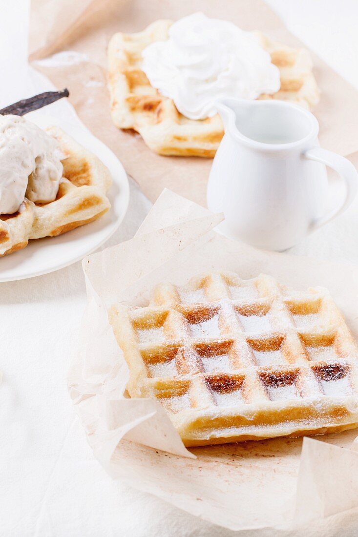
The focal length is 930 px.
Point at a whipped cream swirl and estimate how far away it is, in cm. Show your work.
Location: (208, 65)
Endpoints: (142, 62), (278, 69)
Span in pixels = sqrt((278 - 142)^2 + (69 - 62)^2) = 136 px
Physical span ≈ 8.5 cm
Depth = focal length * physical span / span in pixels = 930 * 8.5 / 136 = 58.1 cm
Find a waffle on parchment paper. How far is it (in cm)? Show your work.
Location: (163, 109)
Endpoints: (111, 99), (316, 86)
Span in pixels = sqrt((316 - 111)^2 + (99 - 86)^2) = 205 px
Physical span ≈ 13.0 cm
Depth = focal length * physical span / span in pixels = 930 * 13.0 / 205 = 59.0 cm
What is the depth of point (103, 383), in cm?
40.5
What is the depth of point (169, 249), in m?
0.457
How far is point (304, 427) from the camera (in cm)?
40.7
